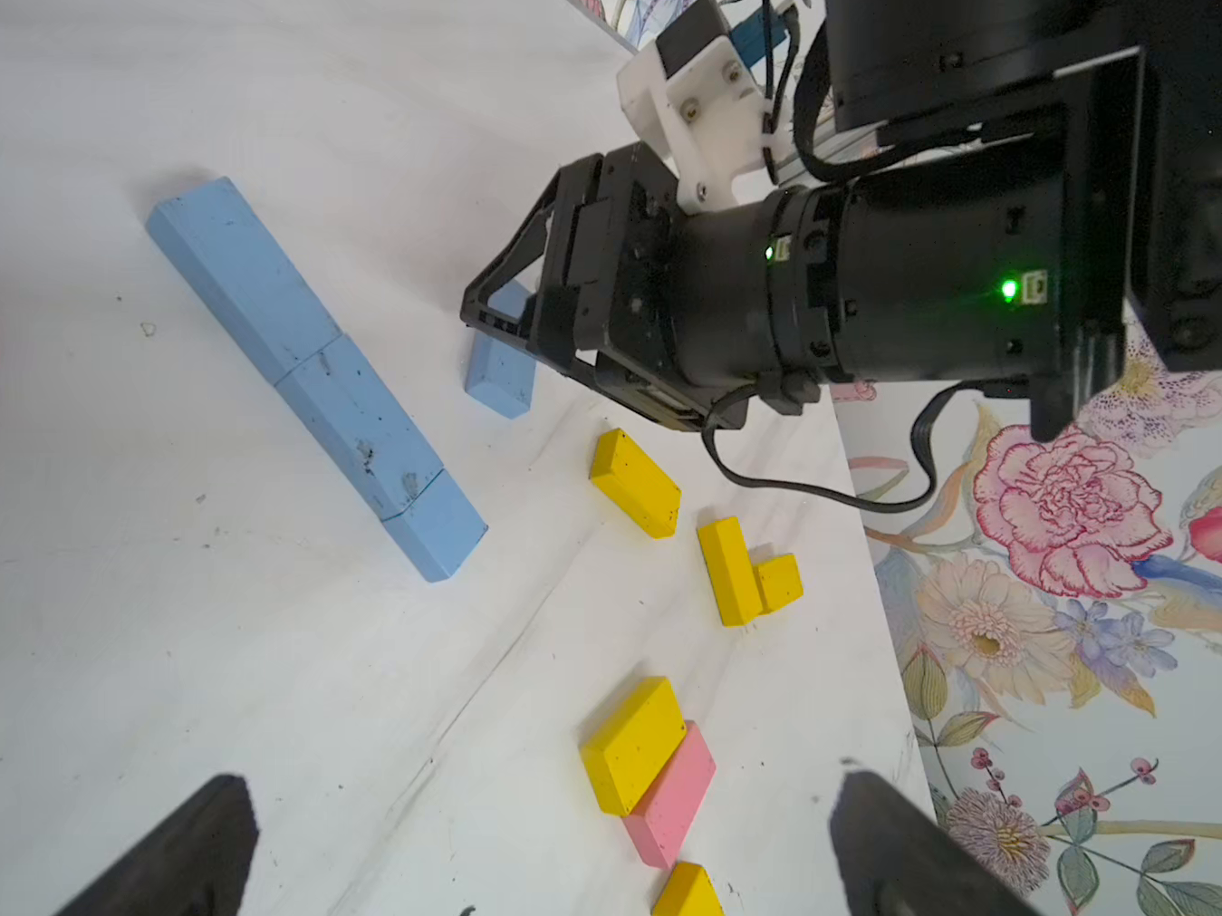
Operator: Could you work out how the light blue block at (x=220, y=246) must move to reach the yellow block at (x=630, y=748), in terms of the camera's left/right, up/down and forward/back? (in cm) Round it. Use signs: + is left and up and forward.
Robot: [-14, -19, +8]
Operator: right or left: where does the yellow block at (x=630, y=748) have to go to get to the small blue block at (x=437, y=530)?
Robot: left
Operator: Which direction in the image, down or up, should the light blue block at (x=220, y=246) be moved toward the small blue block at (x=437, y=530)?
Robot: down
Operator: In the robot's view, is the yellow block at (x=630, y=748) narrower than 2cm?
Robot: No.
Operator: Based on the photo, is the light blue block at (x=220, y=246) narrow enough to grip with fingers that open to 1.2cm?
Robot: No.
